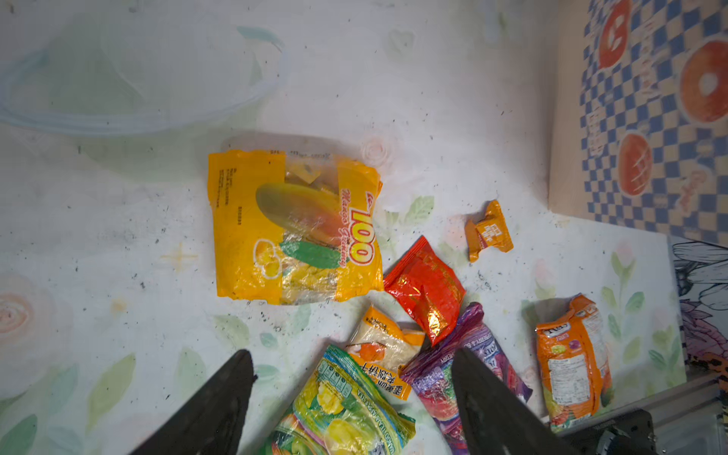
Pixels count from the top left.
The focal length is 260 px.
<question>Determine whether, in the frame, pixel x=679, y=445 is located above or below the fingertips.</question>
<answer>below</answer>
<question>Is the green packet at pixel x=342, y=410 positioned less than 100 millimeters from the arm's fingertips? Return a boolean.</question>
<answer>false</answer>
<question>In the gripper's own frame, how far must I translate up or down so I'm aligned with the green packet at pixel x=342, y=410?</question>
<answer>194 millimeters down</answer>
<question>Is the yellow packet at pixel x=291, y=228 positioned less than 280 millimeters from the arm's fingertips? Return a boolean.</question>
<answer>true</answer>
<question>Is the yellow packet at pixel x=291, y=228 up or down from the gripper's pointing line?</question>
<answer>down</answer>
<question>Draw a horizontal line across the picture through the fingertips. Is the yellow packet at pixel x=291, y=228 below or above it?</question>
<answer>above</answer>
